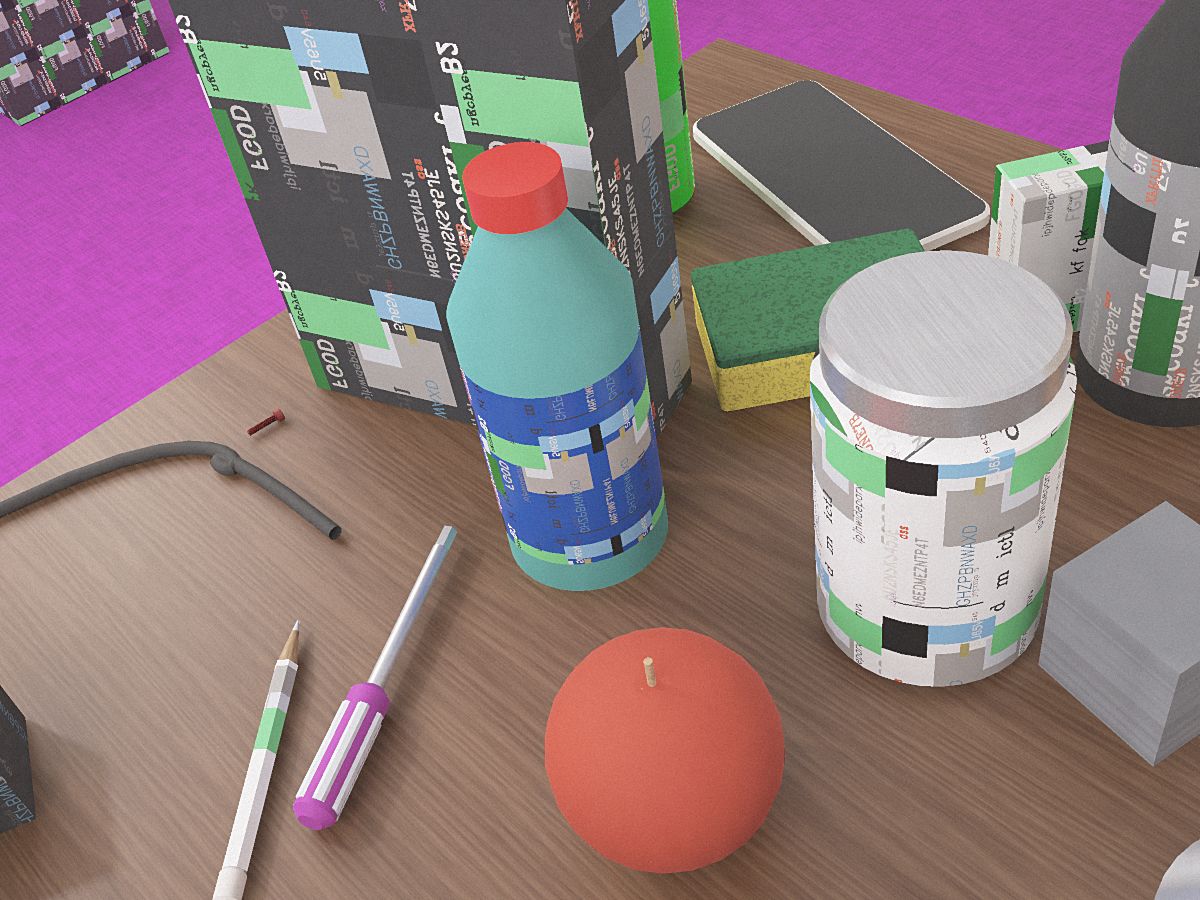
Question: Find the distance between the surface at [324, 862] and the camera.
Answer: About 408mm.

Question: Does the camera see the surface at [1136, 24] from a shorter distance than the jar seen at [938, 462]?
Answer: No.

Question: Judge whether the bolt seen at [271, 419] lies more than 1000mm away from the camera.
Answer: No.

Question: Any idea how far the phone seen at [836, 169] is from the bolt seen at [271, 419]?
Answer: About 297mm.

Question: Checking: how far is the phone seen at [836, 169] from my camera right now?
Answer: About 634mm.

